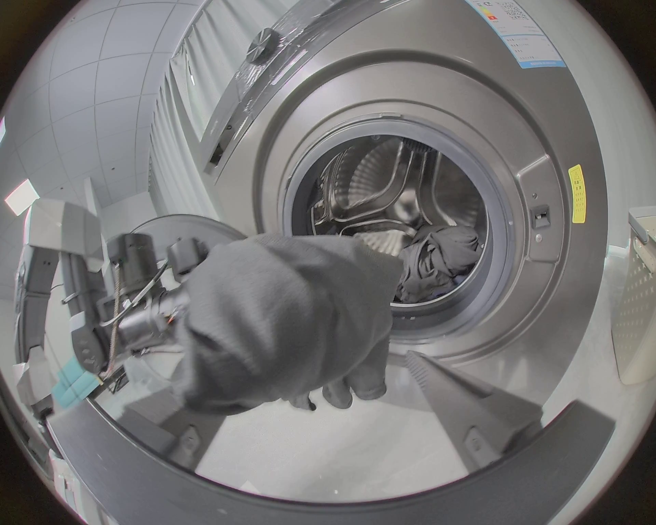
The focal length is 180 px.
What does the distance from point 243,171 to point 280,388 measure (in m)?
0.332

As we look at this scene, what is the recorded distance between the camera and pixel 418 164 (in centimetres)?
36.2

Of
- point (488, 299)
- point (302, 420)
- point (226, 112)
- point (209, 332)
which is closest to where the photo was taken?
point (209, 332)

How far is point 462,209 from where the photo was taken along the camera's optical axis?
0.348 meters

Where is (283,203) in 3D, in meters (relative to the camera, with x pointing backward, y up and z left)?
(-0.266, 0.092, 0.071)

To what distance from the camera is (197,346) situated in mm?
63

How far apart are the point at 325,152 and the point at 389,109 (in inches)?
3.44

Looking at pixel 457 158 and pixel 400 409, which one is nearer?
pixel 457 158

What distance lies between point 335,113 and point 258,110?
12.4 cm

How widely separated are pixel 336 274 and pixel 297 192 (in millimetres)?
180

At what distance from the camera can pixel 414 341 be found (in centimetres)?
25.7

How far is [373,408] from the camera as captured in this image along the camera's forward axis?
1.390 feet

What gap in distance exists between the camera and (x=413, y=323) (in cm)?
27.4

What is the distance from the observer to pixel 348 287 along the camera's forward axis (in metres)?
0.114

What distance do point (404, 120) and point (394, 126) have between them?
0.012 meters

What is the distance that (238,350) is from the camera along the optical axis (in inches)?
2.62

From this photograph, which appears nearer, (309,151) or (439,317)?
(309,151)

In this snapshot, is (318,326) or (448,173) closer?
(318,326)

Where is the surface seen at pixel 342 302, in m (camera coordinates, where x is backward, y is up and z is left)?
(-0.107, -0.024, -0.009)

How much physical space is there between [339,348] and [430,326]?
21.6 cm

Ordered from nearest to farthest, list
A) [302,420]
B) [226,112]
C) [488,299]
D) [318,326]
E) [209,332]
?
1. [209,332]
2. [318,326]
3. [488,299]
4. [226,112]
5. [302,420]

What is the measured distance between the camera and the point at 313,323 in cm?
8.9

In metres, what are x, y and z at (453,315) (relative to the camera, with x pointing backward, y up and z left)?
(-0.219, -0.078, -0.183)
